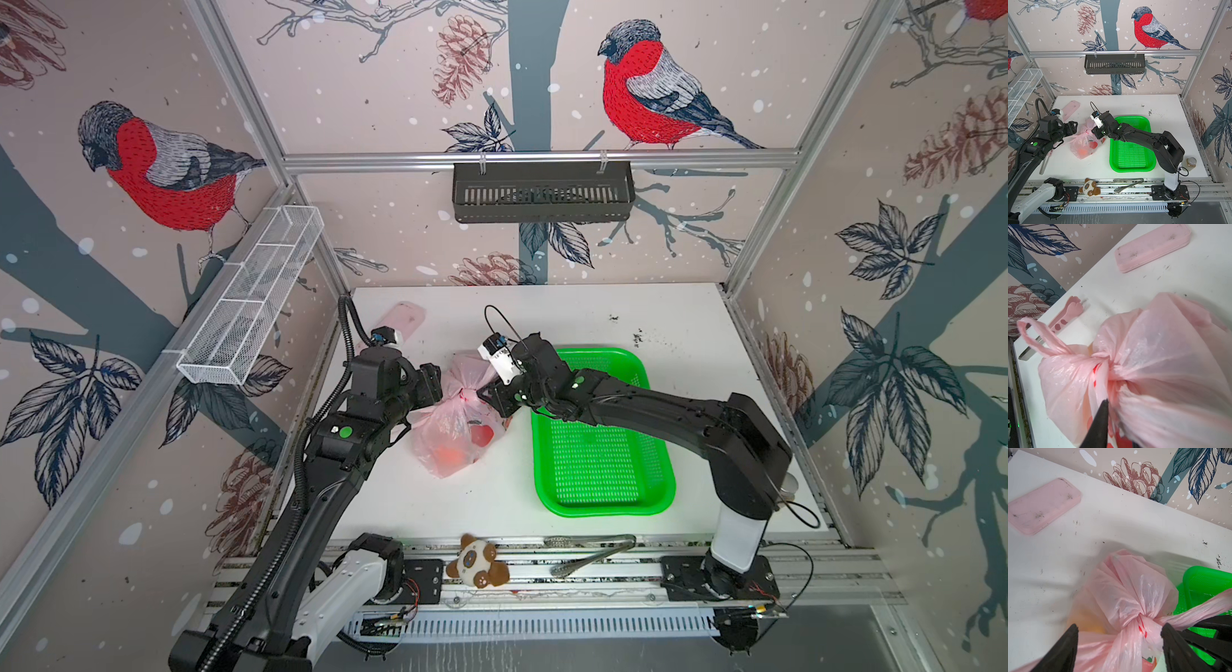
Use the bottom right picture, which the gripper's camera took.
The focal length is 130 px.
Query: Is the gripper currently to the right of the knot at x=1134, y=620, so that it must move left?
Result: no
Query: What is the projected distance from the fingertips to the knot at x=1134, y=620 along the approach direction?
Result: 6.3 centimeters forward.
